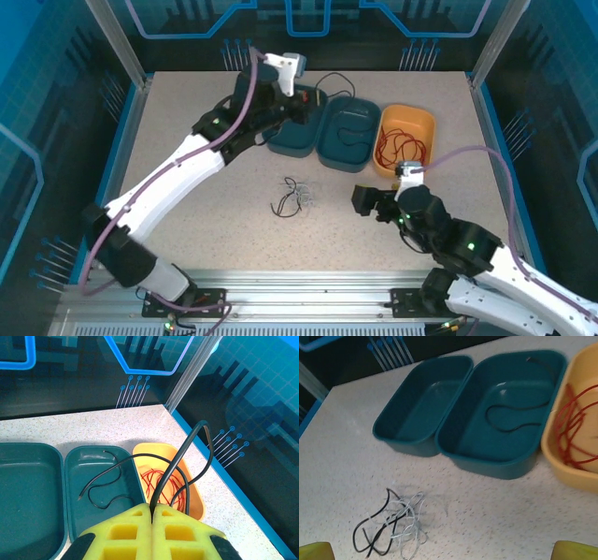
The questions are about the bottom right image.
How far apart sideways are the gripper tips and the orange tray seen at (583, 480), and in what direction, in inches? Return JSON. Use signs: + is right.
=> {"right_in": 6.5}
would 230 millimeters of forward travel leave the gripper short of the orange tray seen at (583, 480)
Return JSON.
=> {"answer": false}
